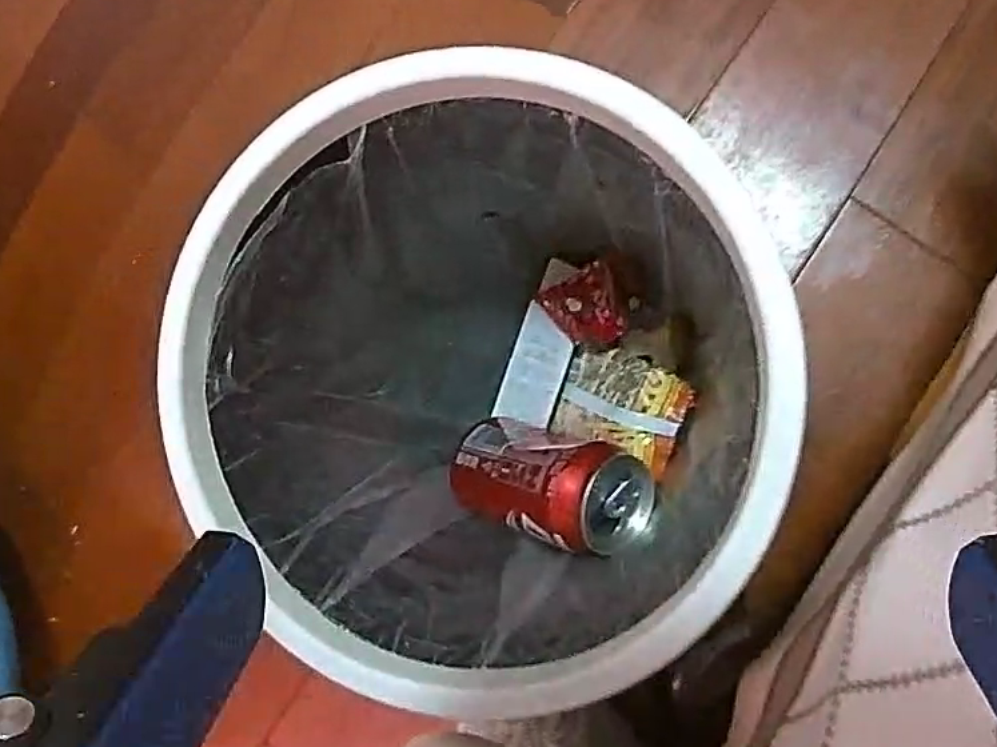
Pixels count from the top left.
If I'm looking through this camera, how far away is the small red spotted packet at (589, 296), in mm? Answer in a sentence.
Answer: The small red spotted packet at (589, 296) appears at a camera distance of 492mm.
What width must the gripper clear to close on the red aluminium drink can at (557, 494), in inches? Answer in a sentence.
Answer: The width of the red aluminium drink can at (557, 494) is 2.2in.
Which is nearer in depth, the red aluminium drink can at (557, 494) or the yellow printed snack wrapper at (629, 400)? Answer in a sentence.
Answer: Comparing how far the red aluminium drink can at (557, 494) and the yellow printed snack wrapper at (629, 400) are from the camera, the nearer is the red aluminium drink can.
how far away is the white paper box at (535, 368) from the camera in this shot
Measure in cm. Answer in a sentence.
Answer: The range from the camera to the white paper box at (535, 368) is 51.2cm.
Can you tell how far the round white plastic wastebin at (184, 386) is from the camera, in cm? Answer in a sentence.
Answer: Along the camera's viewing axis, the round white plastic wastebin at (184, 386) is 29.9cm out.
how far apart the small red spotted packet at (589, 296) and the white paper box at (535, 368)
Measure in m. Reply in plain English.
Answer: Straight-line distance, the small red spotted packet at (589, 296) to the white paper box at (535, 368): 0.059m.
